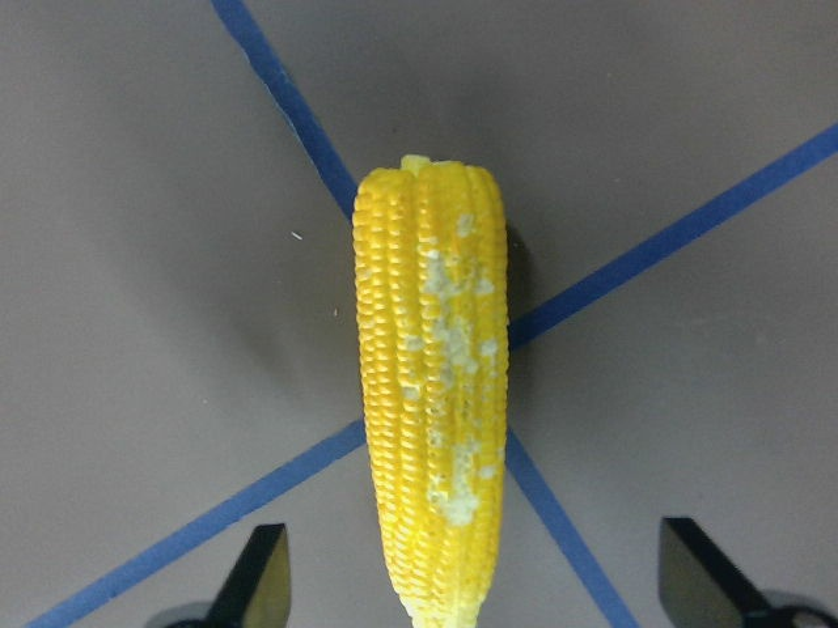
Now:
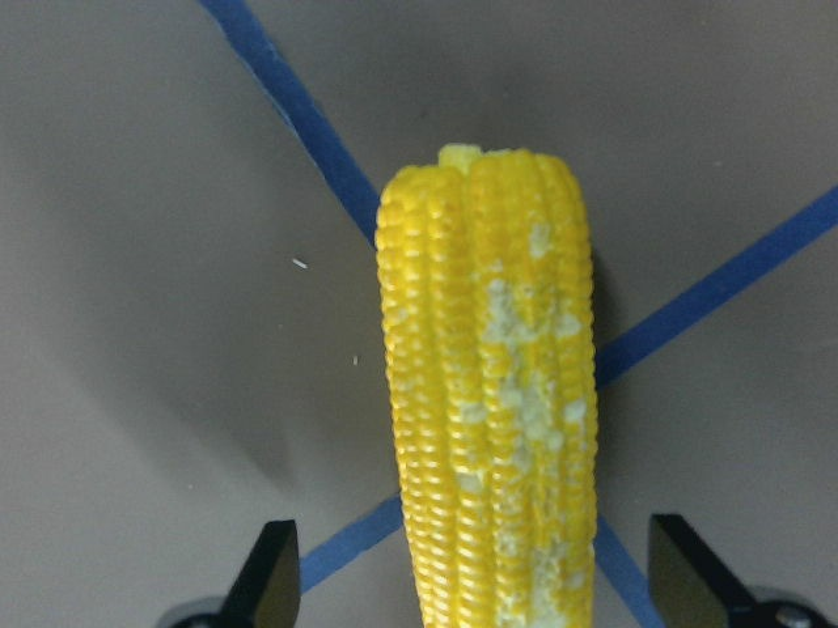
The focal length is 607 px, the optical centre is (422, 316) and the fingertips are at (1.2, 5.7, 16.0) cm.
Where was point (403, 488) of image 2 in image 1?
[365, 403]
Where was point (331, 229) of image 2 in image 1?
[321, 211]
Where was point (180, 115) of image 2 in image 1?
[211, 121]
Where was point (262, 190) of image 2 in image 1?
[270, 179]
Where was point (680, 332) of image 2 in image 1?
[586, 306]
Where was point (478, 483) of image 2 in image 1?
[416, 393]
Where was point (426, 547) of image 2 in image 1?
[379, 443]
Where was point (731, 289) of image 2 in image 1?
[625, 276]
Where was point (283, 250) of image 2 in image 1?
[284, 225]
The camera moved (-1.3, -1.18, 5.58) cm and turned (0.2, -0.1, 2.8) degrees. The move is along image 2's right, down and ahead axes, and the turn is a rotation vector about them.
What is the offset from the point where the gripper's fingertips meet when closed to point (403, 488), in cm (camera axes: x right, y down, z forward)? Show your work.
Same point in image 1: (365, 403)
Lens distortion: small
With the camera's turn undone = (365, 403) rotated by (-0.2, 0.1, -2.8) degrees = (370, 408)
Disparity in y = 408 - 488 = -80 px
Pixels from centre = 408 - 316 = 92 px
Depth = (focal length · move down - pixels from centre · move ahead) / disparity = (607 · (-1.18) - 92 · 5.58) / (-80) = (-716.26 - 513.36) / (-80) = -1229.62 / (-80) = 15.4 cm
Right of the camera = (x - centre x) · depth / focal length = (403 - 422) · 15.4 / 607 = -0.5 cm
Down from the camera = (y - centre y) · depth / focal length = (488 - 316) · 15.4 / 607 = 4.4 cm
Offset = (right, down, depth) - fingertips = (-0.5, 4.4, 15.4) - (1.2, 5.7, 16.0) = (-1.7, -1.3, -0.6) cm
Between the fingers? maybe
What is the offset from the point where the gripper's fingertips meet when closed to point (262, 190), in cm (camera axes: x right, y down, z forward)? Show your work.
Same point in image 1: (270, 179)
Lens distortion: small
With the camera's turn undone = (270, 179) rotated by (-0.2, 0.1, -2.8) degrees = (265, 189)
Disparity in x = 265 - 262 = 3 px, too small to triangulate
Estimated depth ≈ 17.2 cm
Right of the camera = (x - centre x) · depth / focal length = (262 - 422) · 17.2 / 607 = -4.5 cm
Down from the camera = (y - centre y) · depth / focal length = (190 - 316) · 17.2 / 607 = -3.6 cm
Offset = (right, down, depth) - fingertips = (-4.5, -3.6, 17.2) - (1.2, 5.7, 16.0) = (-5.7, -9.3, 1.2) cm
Between the fingers? no
